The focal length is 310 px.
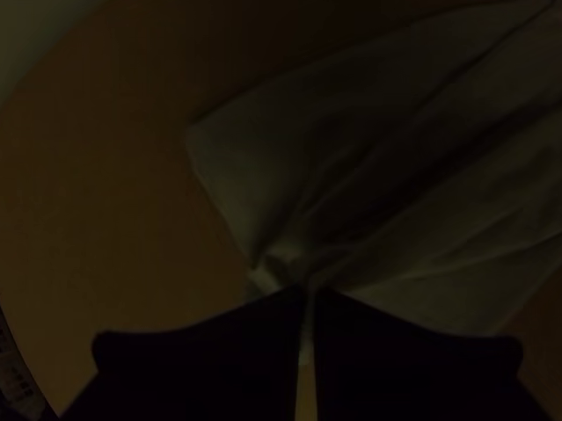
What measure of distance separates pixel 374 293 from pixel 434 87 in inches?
5.47

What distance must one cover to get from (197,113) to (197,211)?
67 mm

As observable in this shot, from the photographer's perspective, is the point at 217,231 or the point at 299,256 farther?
the point at 217,231

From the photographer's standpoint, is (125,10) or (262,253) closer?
(262,253)

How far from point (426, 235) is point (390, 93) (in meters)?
0.09

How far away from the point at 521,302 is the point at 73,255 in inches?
12.90

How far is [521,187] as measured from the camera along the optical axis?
149 millimetres

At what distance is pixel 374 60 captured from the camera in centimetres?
18.3

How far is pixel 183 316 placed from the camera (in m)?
0.18

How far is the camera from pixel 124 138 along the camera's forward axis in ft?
0.66

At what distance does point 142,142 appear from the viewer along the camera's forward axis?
200 mm

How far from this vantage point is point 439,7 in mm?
188

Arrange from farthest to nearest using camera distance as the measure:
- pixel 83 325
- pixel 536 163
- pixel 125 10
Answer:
pixel 125 10
pixel 83 325
pixel 536 163

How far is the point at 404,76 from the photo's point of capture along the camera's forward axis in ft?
0.59

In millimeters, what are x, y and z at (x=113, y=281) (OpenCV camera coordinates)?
(-122, 51, 192)

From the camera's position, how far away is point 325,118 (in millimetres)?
178

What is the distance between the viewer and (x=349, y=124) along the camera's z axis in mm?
172

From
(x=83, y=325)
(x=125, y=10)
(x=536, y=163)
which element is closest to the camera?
(x=536, y=163)

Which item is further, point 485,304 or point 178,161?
point 178,161

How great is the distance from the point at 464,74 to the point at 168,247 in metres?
0.24

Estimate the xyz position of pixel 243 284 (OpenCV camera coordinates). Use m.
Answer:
(-0.024, 0.045, 0.182)

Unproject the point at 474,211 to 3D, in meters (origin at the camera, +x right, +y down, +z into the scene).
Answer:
(0.112, 0.000, 0.152)

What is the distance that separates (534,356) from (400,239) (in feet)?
0.53
